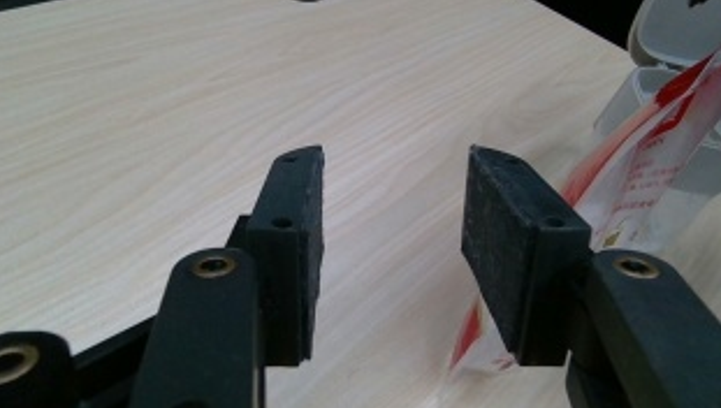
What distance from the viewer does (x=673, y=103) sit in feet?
0.528

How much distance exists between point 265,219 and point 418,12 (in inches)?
19.87

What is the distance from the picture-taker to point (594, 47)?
0.552 metres

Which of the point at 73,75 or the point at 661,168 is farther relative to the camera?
the point at 73,75

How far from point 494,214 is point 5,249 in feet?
0.939

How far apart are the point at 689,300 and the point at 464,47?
0.473 m

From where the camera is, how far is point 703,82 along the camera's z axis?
0.157 meters

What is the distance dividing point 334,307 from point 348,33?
297 mm

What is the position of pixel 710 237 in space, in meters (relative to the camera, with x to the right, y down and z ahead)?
(0.265, 0.025, 0.379)

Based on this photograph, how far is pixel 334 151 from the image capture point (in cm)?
37.1

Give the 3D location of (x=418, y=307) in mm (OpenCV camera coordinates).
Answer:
(34, 60, 296)

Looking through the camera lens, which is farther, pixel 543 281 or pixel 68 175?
pixel 68 175

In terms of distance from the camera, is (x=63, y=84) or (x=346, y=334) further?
(x=63, y=84)

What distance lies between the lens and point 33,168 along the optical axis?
31.5cm

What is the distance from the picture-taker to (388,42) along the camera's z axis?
1.588 feet

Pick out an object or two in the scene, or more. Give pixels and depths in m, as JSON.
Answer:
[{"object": "pouch", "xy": [647, 144], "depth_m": 0.171}]

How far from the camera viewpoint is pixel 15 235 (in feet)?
0.927

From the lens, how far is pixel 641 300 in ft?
0.218
